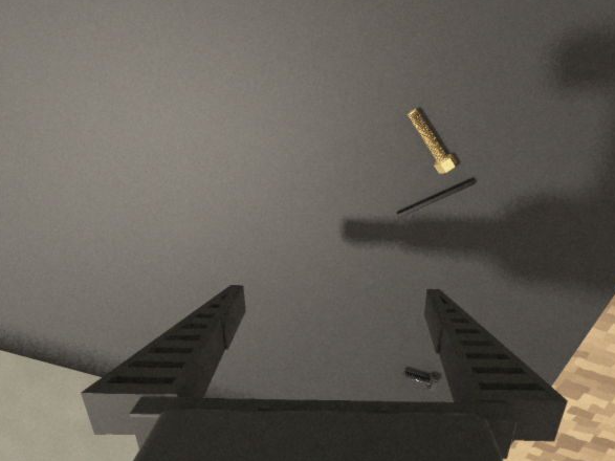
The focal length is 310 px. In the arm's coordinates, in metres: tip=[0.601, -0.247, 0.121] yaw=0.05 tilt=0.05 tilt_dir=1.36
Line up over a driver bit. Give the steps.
Driver bit: pixel (436, 197)
Spot straight below the gripper: (339, 229)
Error right in the picture ≈ 0.070 m
Error up in the picture ≈ 0.028 m
Picture right, in the arm's axes = (cos(yaw), sin(yaw)) = (cos(0.05), sin(0.05)) = (0.999, 0.050)
Picture up, in the arm's axes = (-sin(yaw), cos(yaw)) = (-0.050, 0.999)
Move = error right × picture right + error up × picture up = 0.070 × (0.999, 0.050) + 0.028 × (-0.050, 0.999) = (0.069, 0.031) m
Target = tip + move = (0.601, -0.247) + (0.069, 0.031) = (0.670, -0.216) m
Distance to move = √(0.069² + 0.031²) = 0.076 m
Already lined up (within 0.02 m)? 0.076 ≥ 0.02, so no
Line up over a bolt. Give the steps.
Bolt: pixel (432, 144)
Spot straight below the gripper: (339, 229)
Error right in the picture ≈ 0.062 m
Error up in the picture ≈ 0.067 m
Picture right, in the arm's axes = (cos(yaw), sin(yaw)) = (cos(0.05), sin(0.05)) = (0.999, 0.050)
Picture up, in the arm's axes = (-sin(yaw), cos(yaw)) = (-0.050, 0.999)
Move = error right × picture right + error up × picture up = 0.062 × (0.999, 0.050) + 0.067 × (-0.050, 0.999) = (0.059, 0.070) m
Target = tip + move = (0.601, -0.247) + (0.059, 0.070) = (0.660, -0.177) m
Distance to move = √(0.059² + 0.070²) = 0.092 m
Already lined up (within 0.02 m)? 0.092 ≥ 0.02, so no
